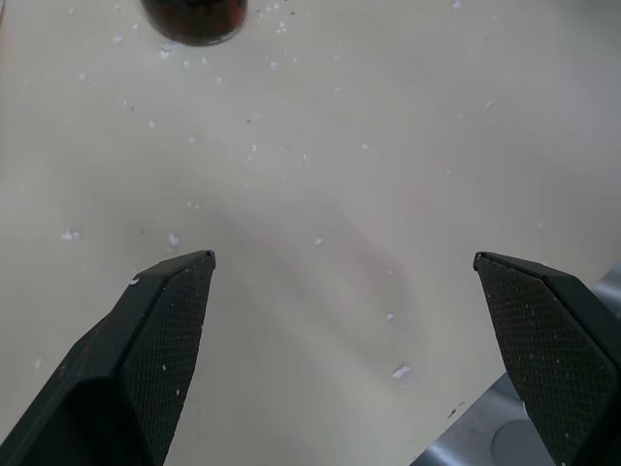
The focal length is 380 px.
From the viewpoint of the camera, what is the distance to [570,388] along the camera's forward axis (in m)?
0.065

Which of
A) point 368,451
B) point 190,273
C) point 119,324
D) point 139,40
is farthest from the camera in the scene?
point 139,40

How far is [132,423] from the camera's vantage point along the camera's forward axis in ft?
0.198

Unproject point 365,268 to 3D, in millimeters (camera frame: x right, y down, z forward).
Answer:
(25, 15, 171)

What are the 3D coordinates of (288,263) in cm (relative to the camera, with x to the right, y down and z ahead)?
(-0.9, 1.2, 16.5)

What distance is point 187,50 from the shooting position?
0.658 ft

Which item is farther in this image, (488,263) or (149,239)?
(149,239)

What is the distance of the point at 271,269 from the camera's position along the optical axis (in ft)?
0.530

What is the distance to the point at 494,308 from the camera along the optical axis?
0.308 ft

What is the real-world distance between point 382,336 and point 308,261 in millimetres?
45

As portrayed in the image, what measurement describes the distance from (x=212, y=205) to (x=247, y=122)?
48 millimetres

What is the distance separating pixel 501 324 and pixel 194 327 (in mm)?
71

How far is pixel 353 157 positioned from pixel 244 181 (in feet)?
0.182

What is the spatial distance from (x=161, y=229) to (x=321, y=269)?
6.9cm

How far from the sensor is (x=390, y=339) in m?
0.161

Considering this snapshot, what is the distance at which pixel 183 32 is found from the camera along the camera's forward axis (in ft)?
0.660

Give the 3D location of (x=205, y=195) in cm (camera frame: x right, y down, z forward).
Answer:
(-4.6, -1.7, 17.0)

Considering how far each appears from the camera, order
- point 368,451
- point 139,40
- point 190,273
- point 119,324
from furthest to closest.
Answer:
point 139,40, point 368,451, point 190,273, point 119,324

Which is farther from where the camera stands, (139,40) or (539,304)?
(139,40)

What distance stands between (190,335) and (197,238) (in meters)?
0.082

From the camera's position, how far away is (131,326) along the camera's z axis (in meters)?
0.063

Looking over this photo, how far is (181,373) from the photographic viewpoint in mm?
77

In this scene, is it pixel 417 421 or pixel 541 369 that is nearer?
pixel 541 369
